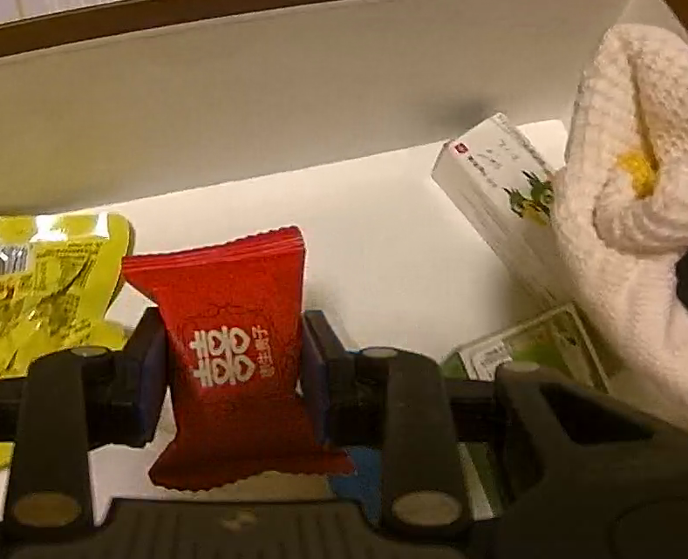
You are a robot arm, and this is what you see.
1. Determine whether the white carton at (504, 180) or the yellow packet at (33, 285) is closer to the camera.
yellow packet
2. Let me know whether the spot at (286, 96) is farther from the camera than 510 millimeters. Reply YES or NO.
NO
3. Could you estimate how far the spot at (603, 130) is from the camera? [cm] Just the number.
15.4
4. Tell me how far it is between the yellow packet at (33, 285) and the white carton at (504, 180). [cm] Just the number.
20.4
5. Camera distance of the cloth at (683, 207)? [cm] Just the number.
13.0
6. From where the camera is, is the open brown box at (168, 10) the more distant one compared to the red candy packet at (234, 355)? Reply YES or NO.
YES
